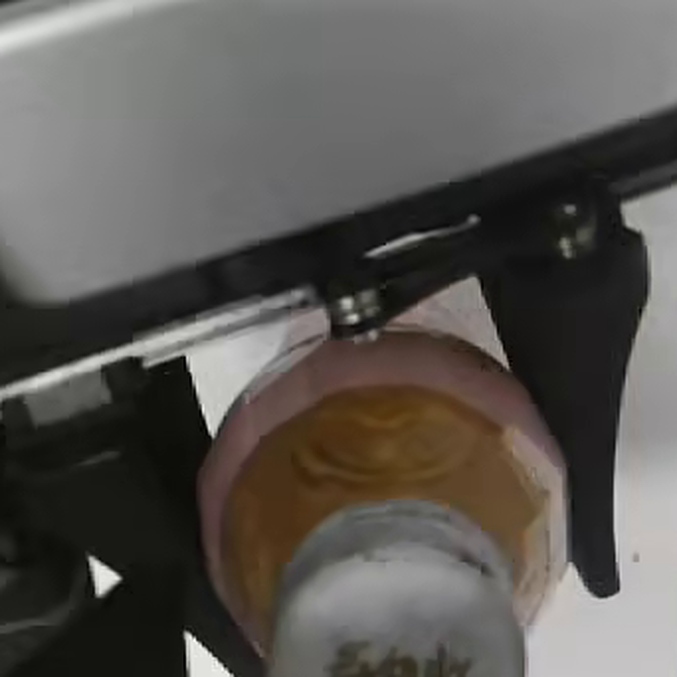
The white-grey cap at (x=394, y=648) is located 1.8 cm from the end effector's fingertips.
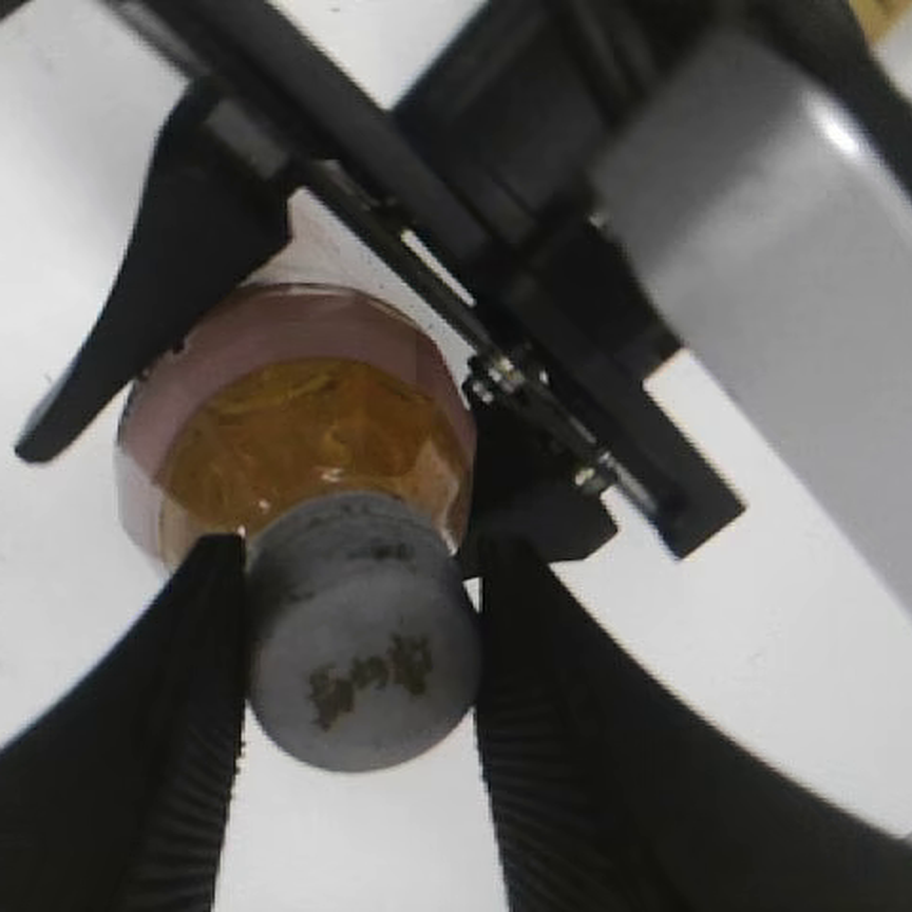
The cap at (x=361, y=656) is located 1.6 cm from the end effector's fingertips.
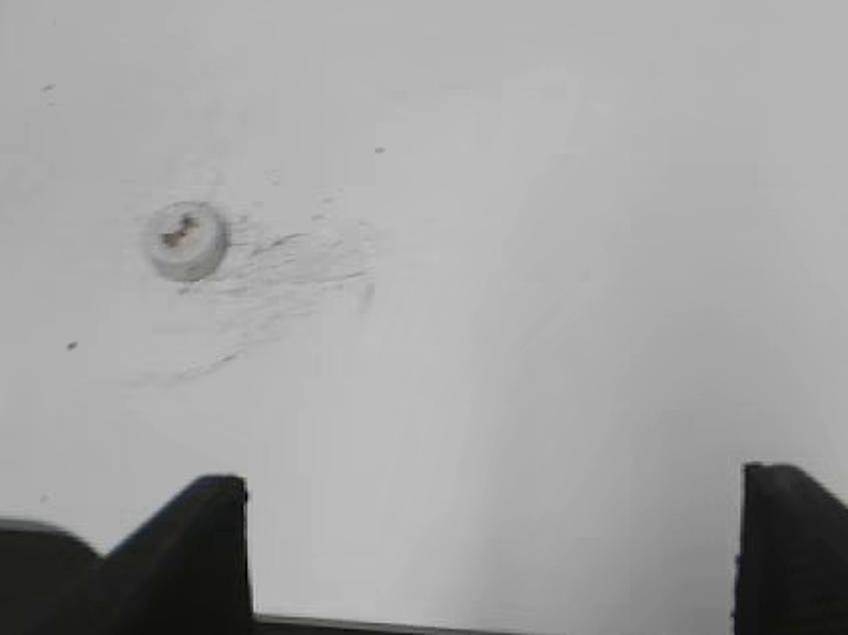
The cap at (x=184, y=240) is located 28.1 cm from the end effector's fingertips.
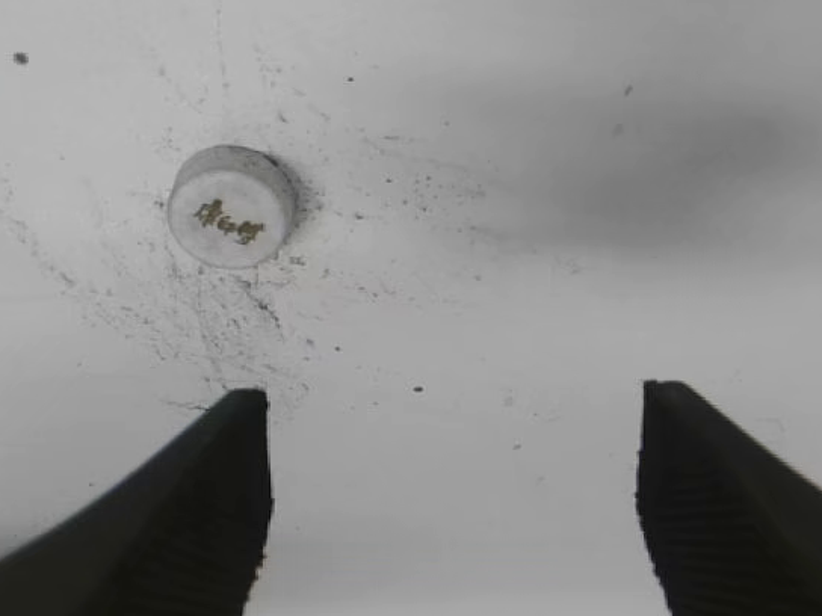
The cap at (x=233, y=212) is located 9.0 cm from the end effector's fingertips.
